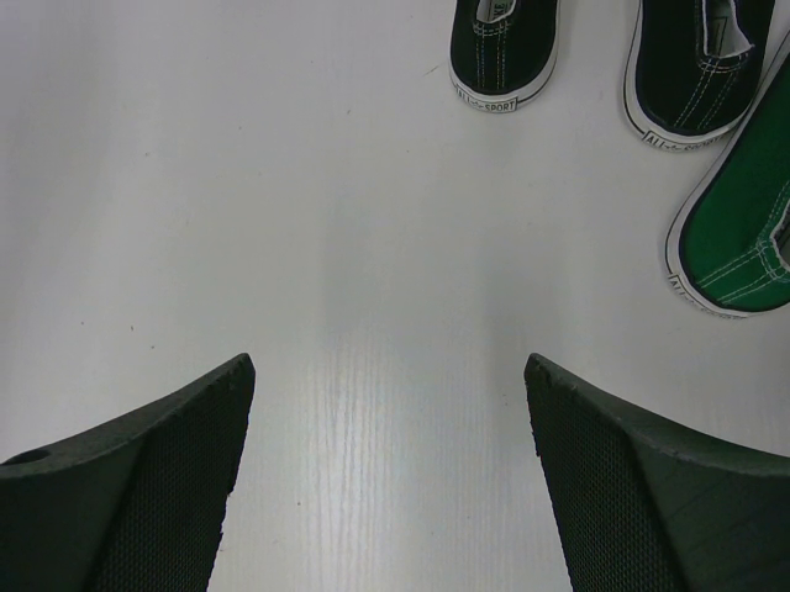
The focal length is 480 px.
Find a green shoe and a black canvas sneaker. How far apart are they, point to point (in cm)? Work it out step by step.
Green shoe: pixel (728, 258), depth ≈ 20.9 cm
Black canvas sneaker: pixel (503, 46), depth ≈ 24.9 cm
Gap in the image plane ≈ 14.5 cm
Depth gap = 24.9 - 20.9 = 4.0 cm
Distance = √(gap in the image plane² + depth gap²) = √(14.5² + 4.0²) = 15.0 cm
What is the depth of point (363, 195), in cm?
32.0
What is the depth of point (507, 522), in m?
0.264
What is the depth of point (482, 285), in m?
0.290
